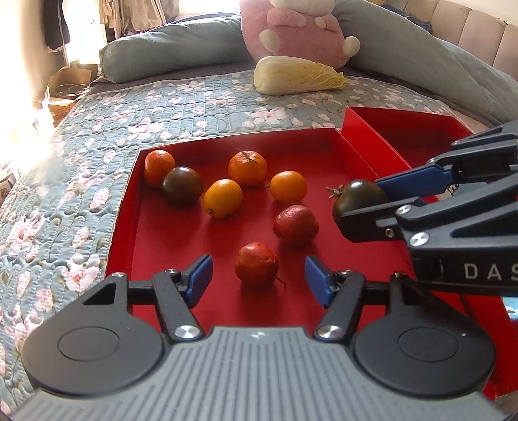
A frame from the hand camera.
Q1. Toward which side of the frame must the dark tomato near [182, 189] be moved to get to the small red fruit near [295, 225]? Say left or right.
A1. Right.

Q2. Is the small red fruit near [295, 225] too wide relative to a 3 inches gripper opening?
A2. No.

